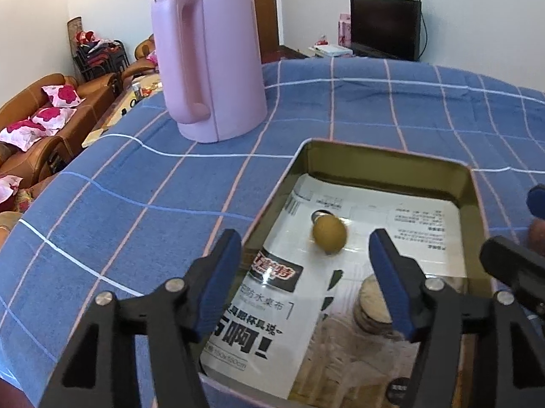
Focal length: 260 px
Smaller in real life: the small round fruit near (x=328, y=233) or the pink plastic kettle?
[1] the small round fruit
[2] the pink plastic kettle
1
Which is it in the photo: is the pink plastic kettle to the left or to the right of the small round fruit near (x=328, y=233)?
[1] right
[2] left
2
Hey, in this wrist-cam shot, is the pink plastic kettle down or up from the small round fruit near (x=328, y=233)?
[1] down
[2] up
2
